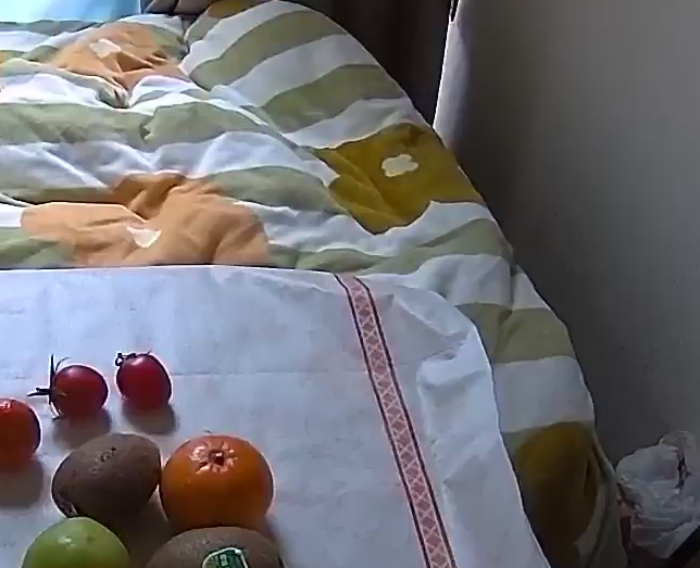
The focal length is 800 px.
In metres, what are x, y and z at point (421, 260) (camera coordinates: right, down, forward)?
(0.081, -0.028, 0.925)

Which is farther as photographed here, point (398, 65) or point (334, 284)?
point (398, 65)

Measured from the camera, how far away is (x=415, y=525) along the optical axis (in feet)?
1.47

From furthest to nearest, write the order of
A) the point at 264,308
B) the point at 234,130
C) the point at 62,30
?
the point at 62,30 > the point at 234,130 > the point at 264,308

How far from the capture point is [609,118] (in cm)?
112.2

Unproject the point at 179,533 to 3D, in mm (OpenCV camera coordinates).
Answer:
(-81, 121, 376)

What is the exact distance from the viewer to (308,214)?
0.99m

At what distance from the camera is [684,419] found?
959 mm

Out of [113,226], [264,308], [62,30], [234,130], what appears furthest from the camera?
[62,30]

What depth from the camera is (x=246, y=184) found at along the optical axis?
1.00 m

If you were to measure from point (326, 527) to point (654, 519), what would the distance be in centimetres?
56.8

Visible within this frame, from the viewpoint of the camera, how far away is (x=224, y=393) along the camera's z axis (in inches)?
19.68

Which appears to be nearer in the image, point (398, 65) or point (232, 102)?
point (232, 102)

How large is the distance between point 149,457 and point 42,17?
4.759 feet

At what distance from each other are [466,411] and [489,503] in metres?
0.08

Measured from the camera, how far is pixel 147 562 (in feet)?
1.28

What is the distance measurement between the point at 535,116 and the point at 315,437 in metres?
0.97

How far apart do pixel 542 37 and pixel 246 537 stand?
111.5 centimetres

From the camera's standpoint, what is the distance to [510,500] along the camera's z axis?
411 mm

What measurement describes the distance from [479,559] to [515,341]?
0.44 metres

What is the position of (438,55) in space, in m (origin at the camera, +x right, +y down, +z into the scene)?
(0.193, -0.469, 1.625)

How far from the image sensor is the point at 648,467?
2.975 feet

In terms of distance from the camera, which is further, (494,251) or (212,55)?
(212,55)
